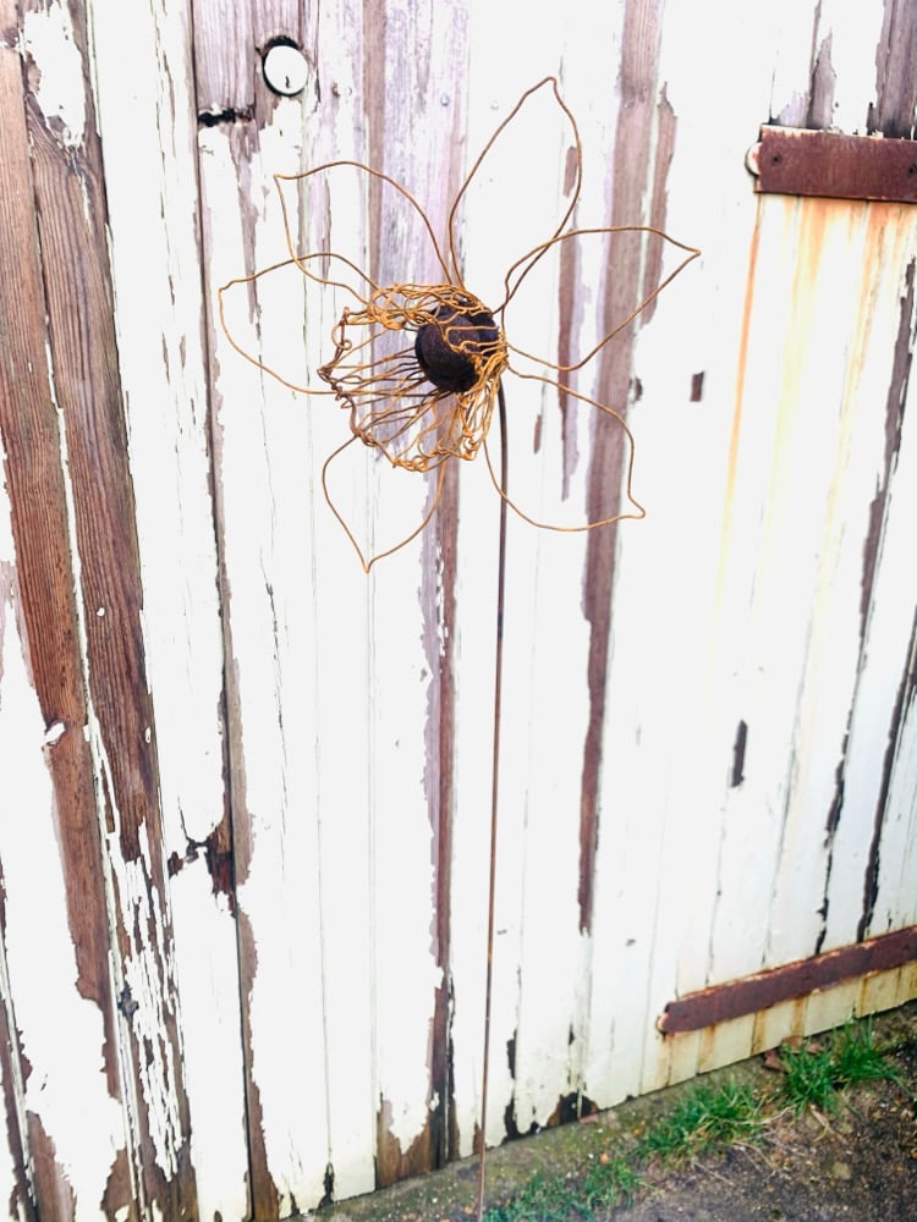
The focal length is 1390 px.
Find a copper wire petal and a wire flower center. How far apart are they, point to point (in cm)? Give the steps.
Copper wire petal: at (517, 190), depth ~ 97.1 cm
Wire flower center: at (456, 347), depth ~ 82.3 cm
Offset across the image ~ 14.5 cm
Depth offset = 97.1 - 82.3 = 14.8 cm
Total distance = sqrt(offset across the image**2 + depth offset**2) = sqrt(14.5**2 + 14.8**2) = 20.7 cm
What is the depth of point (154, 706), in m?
0.988
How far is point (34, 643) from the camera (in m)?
0.937
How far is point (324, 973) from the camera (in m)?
1.108
